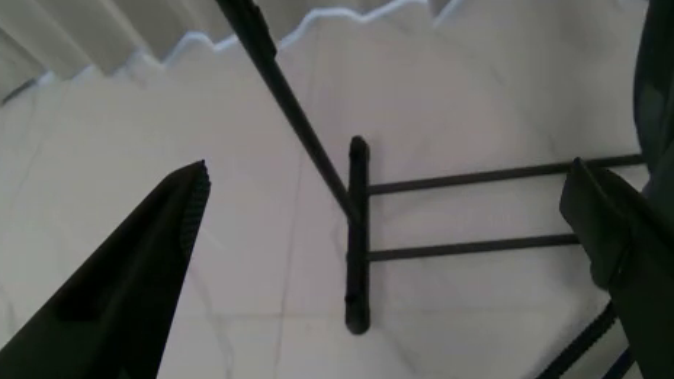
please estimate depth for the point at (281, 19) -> 122.8 cm
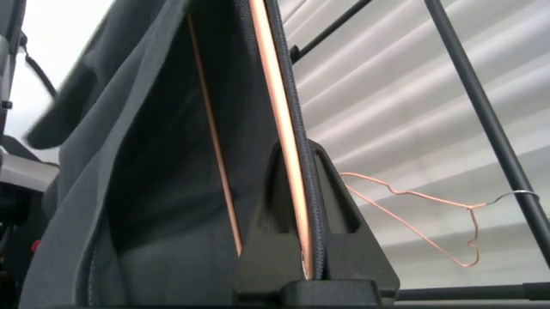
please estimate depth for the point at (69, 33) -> 117.3 cm
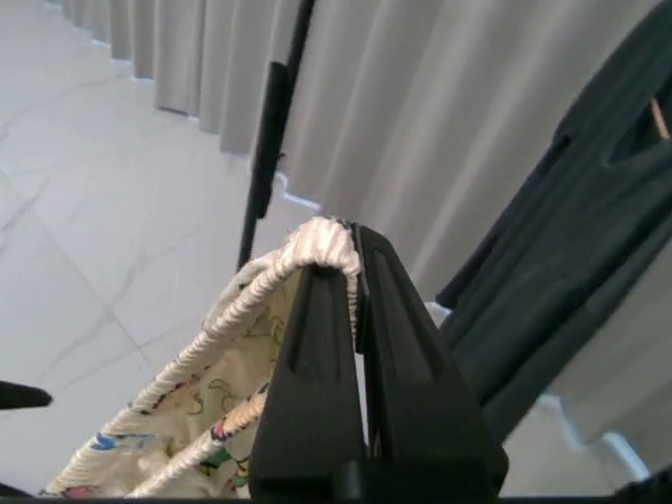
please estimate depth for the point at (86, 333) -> 106.8 cm
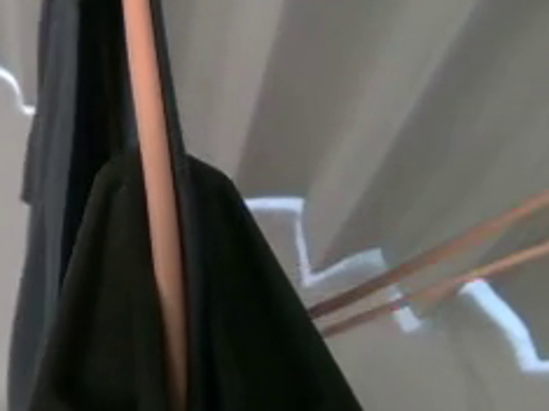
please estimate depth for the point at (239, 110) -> 117.2 cm
